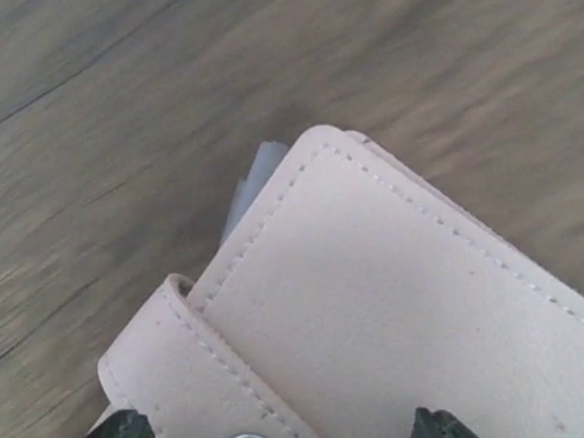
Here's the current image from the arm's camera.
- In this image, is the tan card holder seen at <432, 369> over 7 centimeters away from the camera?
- Yes
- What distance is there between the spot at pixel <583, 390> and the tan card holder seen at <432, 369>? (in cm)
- 2.2 centimeters
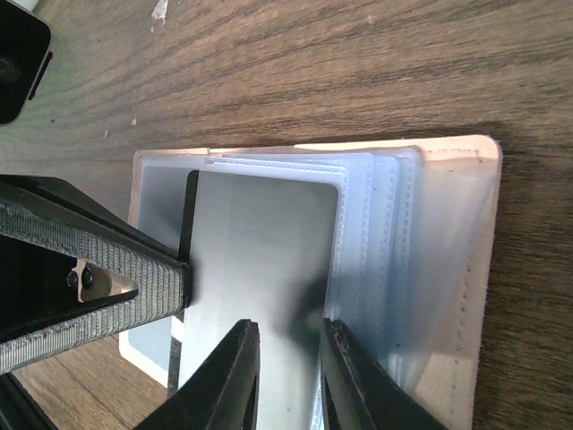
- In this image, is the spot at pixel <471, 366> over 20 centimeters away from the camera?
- No
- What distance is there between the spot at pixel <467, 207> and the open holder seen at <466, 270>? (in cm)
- 1.4 centimeters
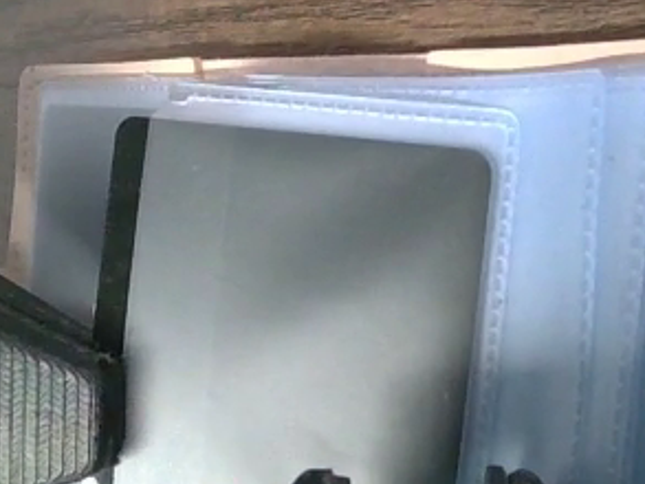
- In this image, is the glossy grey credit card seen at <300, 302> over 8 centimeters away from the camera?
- Yes
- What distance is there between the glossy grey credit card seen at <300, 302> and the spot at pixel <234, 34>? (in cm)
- 5.2 centimeters
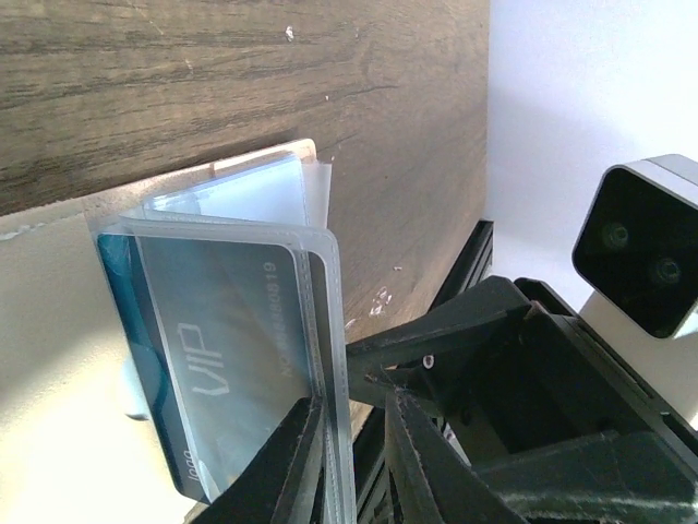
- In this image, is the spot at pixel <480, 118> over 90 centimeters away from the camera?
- No
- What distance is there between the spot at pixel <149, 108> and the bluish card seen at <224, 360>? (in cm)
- 7.1 centimeters
